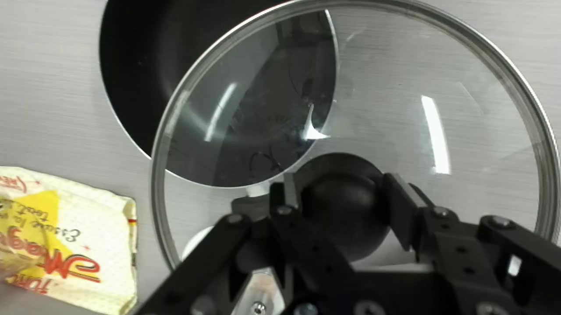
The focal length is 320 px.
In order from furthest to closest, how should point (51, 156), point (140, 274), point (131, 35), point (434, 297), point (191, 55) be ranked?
point (140, 274) → point (51, 156) → point (191, 55) → point (131, 35) → point (434, 297)

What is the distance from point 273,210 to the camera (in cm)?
12.8

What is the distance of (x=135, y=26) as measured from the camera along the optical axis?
0.372 metres

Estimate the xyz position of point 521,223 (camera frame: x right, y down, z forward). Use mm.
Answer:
(301, 82, 403)

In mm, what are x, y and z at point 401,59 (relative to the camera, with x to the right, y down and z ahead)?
(139, -115, 373)

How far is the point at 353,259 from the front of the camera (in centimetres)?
16.3

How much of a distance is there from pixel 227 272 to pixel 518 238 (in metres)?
0.098

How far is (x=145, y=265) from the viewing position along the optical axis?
1.922ft

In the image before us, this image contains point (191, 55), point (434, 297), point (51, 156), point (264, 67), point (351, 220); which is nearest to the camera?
point (434, 297)

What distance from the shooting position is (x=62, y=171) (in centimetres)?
54.1

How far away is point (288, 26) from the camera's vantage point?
0.214m

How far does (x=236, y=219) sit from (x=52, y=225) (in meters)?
0.637

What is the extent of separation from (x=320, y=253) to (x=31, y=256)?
2.510ft

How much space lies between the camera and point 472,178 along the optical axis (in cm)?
39.9

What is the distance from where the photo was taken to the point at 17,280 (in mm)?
677

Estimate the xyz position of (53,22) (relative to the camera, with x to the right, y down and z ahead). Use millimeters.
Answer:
(-313, -188, 441)

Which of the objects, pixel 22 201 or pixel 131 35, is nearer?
pixel 131 35

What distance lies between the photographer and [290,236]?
4.24 inches

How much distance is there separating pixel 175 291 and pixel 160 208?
0.156 meters

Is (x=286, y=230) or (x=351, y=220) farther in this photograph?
(x=351, y=220)

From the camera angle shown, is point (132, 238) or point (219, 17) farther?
point (132, 238)

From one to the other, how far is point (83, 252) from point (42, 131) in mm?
238
